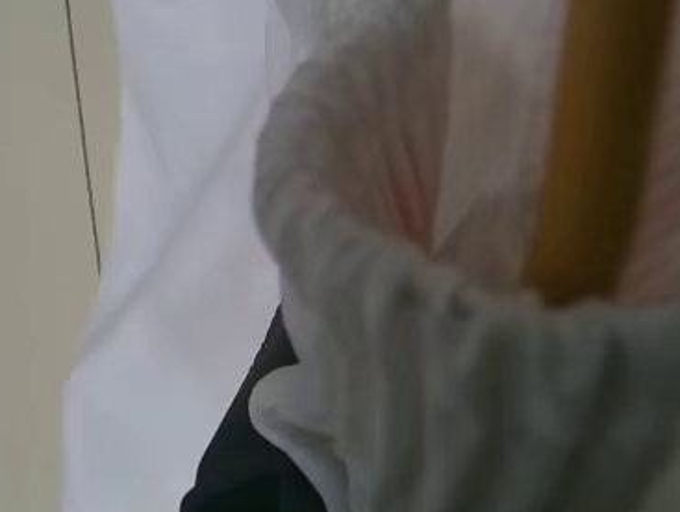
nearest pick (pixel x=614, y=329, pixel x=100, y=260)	pixel x=614, y=329
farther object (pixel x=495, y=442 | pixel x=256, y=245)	pixel x=256, y=245
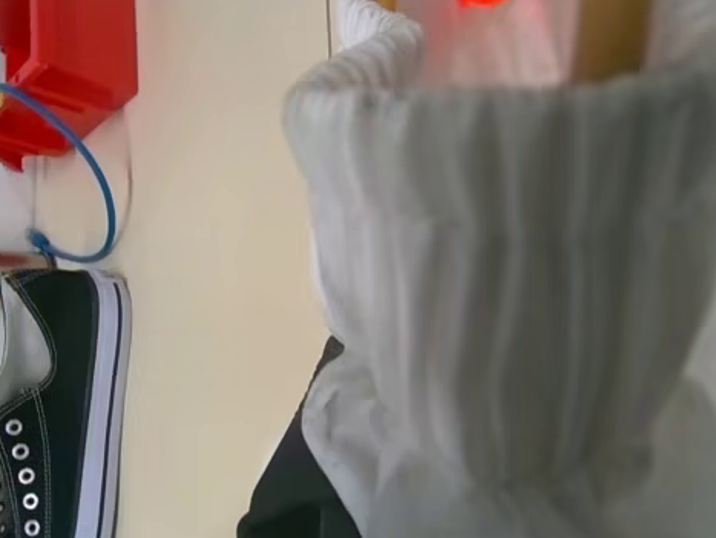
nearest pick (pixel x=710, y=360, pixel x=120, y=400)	pixel x=710, y=360
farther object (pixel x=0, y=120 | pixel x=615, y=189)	pixel x=0, y=120
